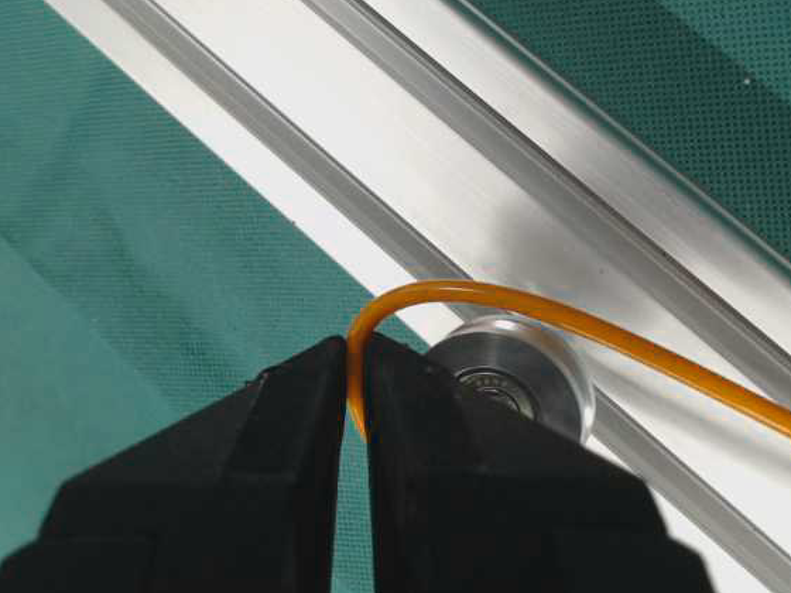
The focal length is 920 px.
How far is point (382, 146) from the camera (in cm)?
19.6
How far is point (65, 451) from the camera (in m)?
0.30
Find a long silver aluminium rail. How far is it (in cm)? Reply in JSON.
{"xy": [375, 167], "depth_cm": 19.8}
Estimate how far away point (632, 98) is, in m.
0.20
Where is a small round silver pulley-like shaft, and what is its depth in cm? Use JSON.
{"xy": [514, 372], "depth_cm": 15.4}
